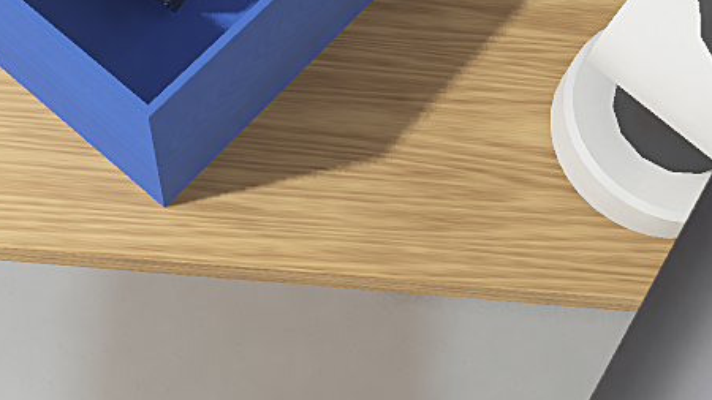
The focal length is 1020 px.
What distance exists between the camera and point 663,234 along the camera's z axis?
1.949ft

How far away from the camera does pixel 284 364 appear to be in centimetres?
145.2

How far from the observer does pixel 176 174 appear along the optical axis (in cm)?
55.2

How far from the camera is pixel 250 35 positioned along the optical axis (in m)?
0.50

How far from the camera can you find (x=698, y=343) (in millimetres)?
233

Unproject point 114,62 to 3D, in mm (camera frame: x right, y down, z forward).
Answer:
(-143, -82, 600)

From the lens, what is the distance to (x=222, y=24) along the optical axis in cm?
61.7

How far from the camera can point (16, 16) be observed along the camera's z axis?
0.49 meters

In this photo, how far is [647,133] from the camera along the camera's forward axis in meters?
0.56

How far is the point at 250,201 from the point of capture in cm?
58.2
